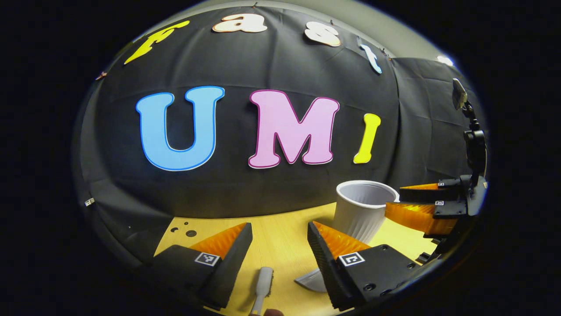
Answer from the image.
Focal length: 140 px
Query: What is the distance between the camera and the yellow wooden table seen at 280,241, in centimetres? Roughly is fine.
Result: 45 centimetres
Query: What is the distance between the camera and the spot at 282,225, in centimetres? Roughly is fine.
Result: 54 centimetres
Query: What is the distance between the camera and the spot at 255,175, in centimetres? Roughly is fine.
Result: 46 centimetres
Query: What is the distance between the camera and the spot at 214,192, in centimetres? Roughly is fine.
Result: 43 centimetres
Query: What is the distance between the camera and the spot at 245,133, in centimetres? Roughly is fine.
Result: 40 centimetres
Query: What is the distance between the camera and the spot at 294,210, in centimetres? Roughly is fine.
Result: 61 centimetres
